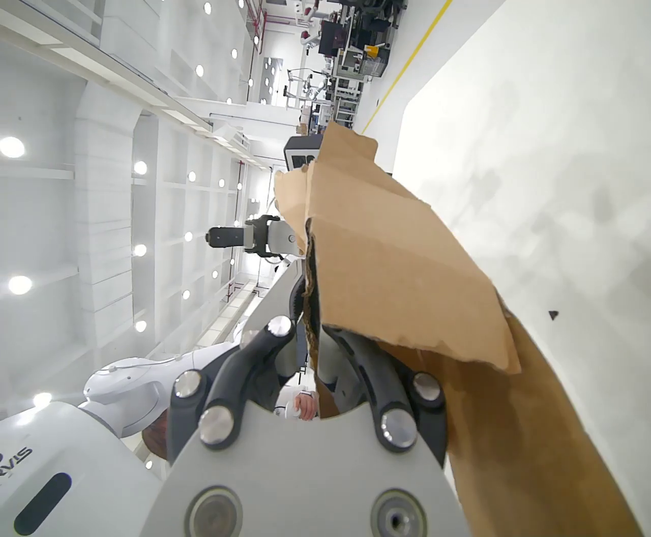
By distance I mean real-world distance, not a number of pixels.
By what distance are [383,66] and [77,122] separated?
4244 mm

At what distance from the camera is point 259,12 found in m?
5.128

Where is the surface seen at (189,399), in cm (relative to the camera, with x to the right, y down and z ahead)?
(-3.7, 3.9, 6.4)

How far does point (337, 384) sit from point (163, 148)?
5478 millimetres

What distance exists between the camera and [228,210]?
6.543 m

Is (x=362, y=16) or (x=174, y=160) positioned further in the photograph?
(x=174, y=160)

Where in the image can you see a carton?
[397, 265]

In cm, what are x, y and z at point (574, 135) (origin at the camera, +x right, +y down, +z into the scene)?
(19.3, -9.4, 16.9)

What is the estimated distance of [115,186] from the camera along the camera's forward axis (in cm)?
373.1

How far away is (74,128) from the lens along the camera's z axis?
121.38 inches

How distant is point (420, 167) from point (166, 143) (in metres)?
5.297

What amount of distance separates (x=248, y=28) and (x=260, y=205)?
163.86 inches

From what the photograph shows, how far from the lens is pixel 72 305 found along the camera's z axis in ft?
11.292

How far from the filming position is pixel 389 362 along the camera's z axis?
0.074 meters

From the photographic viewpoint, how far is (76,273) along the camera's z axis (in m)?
3.440

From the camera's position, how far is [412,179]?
0.470 m

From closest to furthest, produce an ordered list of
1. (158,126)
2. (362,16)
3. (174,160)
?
1. (362,16)
2. (158,126)
3. (174,160)

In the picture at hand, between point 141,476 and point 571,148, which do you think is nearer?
point 571,148
